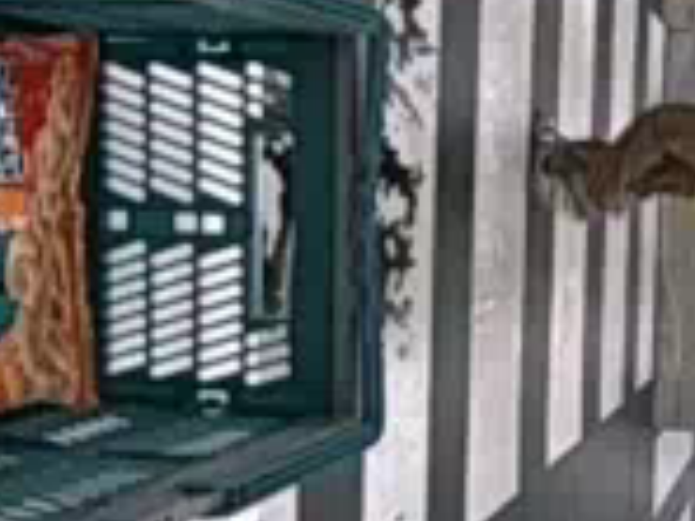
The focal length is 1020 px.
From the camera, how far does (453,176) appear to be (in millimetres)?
3056

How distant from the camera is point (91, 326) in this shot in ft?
1.819

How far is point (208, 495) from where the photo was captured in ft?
1.279

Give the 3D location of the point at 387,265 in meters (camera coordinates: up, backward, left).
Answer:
(-0.012, -2.666, -0.112)

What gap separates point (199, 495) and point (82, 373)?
14.3cm

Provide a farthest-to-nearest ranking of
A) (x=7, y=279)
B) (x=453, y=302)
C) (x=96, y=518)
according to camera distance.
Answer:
(x=453, y=302), (x=7, y=279), (x=96, y=518)

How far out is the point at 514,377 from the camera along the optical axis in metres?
3.686

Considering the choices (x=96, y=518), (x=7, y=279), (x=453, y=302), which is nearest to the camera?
(x=96, y=518)

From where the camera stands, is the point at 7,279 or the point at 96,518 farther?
the point at 7,279

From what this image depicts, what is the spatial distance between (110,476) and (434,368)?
259.8 centimetres

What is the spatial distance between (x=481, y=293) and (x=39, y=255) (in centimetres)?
292.1

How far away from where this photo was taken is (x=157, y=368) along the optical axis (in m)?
0.540

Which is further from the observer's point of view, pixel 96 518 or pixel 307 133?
pixel 307 133

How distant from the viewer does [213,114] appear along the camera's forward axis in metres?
0.516

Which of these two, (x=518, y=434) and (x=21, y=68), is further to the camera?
(x=518, y=434)

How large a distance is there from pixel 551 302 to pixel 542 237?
304 mm

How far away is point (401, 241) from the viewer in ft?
8.986

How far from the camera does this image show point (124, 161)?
0.541 meters

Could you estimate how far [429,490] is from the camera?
3001 mm

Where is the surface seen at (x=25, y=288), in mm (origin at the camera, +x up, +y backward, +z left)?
(-11, -458, 125)

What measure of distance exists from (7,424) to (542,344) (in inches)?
142.82

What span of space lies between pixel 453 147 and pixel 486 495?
1221 mm

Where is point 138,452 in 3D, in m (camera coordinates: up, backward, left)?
(-0.079, -0.448, 0.081)
